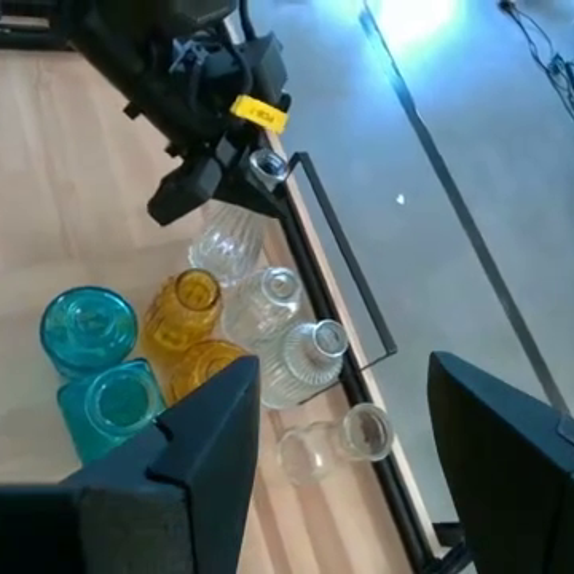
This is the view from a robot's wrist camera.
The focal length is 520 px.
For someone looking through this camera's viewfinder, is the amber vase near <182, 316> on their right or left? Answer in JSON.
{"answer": "left"}
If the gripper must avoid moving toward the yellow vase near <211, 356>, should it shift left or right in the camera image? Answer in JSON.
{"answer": "right"}
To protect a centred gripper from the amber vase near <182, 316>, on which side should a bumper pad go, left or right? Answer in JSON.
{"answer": "left"}
